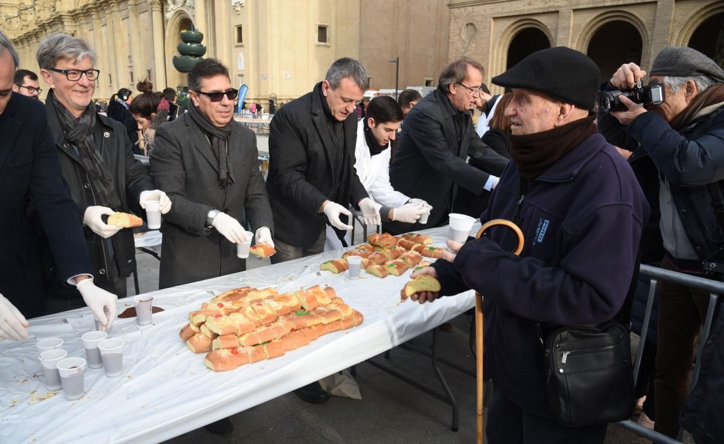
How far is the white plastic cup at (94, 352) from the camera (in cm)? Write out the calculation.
Edges: (96, 330), (91, 368)
Real size ≈ 16.1 cm
Apparent size = √((96 - 91)² + (368 - 330)²) = 38 px
Focal length ≈ 480 px
Depth = focal length × real size / apparent size = 480 × 16.1 / 38 = 203.4 cm
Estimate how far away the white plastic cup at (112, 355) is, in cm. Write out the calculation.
Edges: (111, 337), (111, 377)
Real size ≈ 16.4 cm
Apparent size = 377 - 337 = 40 px
Depth = focal length × real size / apparent size = 480 × 16.4 / 40 = 196.8 cm
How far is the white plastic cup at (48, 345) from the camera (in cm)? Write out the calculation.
Edges: (36, 347), (63, 340)
Real size ≈ 11.9 cm
Apparent size = √((63 - 36)² + (347 - 340)²) = 28 px
Depth = focal length × real size / apparent size = 480 × 11.9 / 28 = 204.0 cm
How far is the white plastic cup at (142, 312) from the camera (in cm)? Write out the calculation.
Edges: (143, 295), (142, 325)
Real size ≈ 15.7 cm
Apparent size = √((143 - 142)² + (325 - 295)²) = 30 px
Depth = focal length × real size / apparent size = 480 × 15.7 / 30 = 251.2 cm
